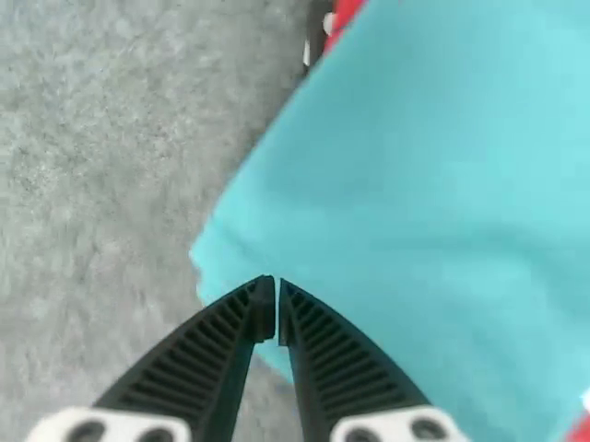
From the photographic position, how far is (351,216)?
0.175 metres

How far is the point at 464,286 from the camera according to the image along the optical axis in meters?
0.168

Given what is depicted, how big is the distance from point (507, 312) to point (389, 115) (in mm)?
90

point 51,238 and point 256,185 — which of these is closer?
point 256,185

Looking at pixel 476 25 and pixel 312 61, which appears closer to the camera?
pixel 476 25

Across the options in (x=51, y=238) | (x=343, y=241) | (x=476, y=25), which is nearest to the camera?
(x=476, y=25)

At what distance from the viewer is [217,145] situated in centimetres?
20.7

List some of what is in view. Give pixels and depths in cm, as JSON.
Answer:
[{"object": "teal shirt", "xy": [442, 184], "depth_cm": 16.6}]

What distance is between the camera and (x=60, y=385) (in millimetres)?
229

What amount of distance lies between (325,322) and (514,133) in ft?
0.350

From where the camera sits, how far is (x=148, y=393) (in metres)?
0.084

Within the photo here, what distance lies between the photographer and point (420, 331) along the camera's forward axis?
172mm

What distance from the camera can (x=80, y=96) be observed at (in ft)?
0.678

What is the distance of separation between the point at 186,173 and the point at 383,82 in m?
0.107

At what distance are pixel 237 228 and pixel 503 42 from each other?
5.01 inches

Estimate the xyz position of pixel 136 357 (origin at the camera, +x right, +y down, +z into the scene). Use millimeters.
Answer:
(-90, 74, 225)

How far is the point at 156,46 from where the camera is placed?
20.2 centimetres

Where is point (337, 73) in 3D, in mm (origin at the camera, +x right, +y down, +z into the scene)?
(13, -58, 162)
